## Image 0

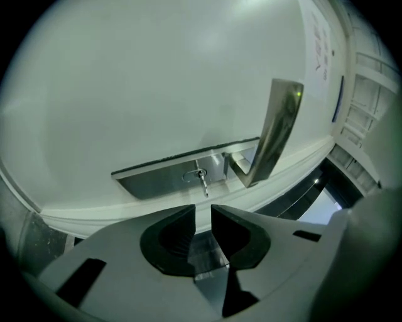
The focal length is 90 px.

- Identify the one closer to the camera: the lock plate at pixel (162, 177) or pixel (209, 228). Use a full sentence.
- Looking at the lock plate at pixel (162, 177) and pixel (209, 228), what sits nearer the lens is the lock plate at pixel (162, 177).
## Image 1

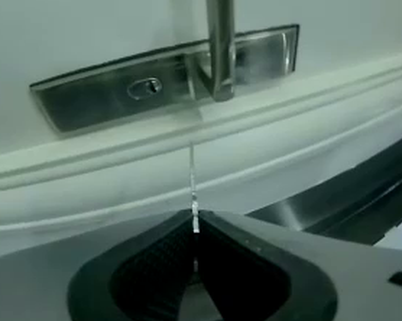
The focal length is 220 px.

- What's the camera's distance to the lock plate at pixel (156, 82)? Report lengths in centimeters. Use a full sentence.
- The lock plate at pixel (156, 82) lies at roughly 21.8 centimeters from the camera.
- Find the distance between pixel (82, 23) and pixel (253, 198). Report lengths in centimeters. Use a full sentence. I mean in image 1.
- Going straight from pixel (82, 23) to pixel (253, 198) covers 40.4 centimeters.
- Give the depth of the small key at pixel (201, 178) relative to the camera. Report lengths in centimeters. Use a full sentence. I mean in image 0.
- The small key at pixel (201, 178) sits 14.2 centimeters from the camera.
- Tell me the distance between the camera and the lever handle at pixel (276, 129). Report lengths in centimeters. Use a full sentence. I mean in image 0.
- The distance from the camera to the lever handle at pixel (276, 129) is 6.9 centimeters.
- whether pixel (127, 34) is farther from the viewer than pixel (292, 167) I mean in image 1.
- No.
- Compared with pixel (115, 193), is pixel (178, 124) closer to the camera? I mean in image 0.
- Yes.
